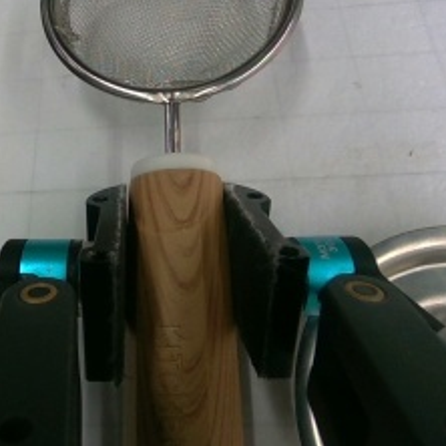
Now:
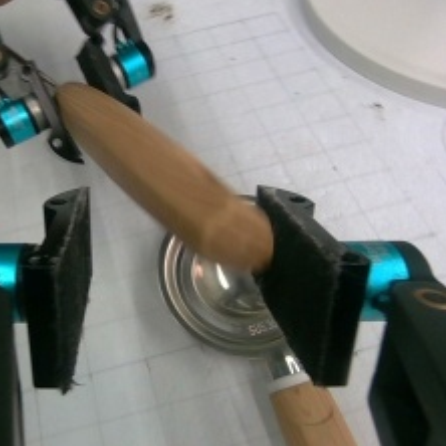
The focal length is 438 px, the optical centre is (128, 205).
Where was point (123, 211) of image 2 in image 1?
hidden
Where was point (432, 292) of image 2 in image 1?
on the gripper
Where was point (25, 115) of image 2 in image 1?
moved
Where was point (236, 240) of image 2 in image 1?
moved
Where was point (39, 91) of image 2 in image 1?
moved
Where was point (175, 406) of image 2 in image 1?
out of view
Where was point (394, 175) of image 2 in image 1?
out of view
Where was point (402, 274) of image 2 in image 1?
on the gripper
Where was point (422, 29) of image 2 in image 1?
out of view
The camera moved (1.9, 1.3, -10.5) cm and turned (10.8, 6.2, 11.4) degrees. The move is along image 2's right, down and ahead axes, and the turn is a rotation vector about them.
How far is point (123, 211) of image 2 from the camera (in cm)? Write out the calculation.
Match in image 1: hidden, so can't triangulate
Depth ≈ 22.3 cm
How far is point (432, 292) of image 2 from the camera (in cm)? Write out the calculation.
Match in image 1: it moves with the camera, so can't triangulate
Depth ≈ 6.2 cm
